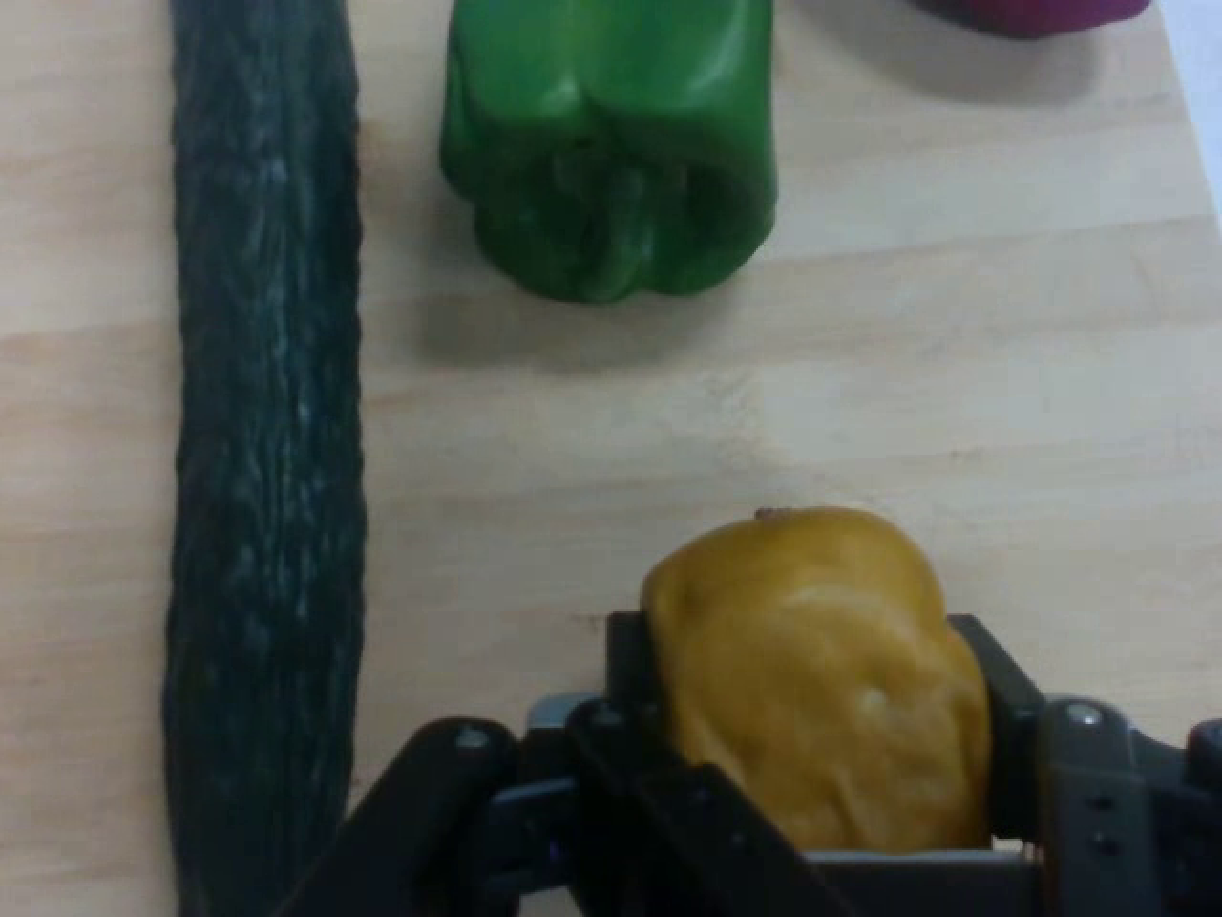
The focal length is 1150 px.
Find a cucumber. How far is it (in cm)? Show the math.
Location: (264, 621)
Edges: (175, 457), (361, 459)
Span in pixels = √((361 − 175)² + (459 − 457)²) = 186 px
Physical span ≈ 3.4 cm
Depth = focal length × physical span ÷ span in pixels = 1150 × 3.4 ÷ 186 = 21.0 cm
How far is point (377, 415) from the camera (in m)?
0.251
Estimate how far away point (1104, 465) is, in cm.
23.6
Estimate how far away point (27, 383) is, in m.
0.260
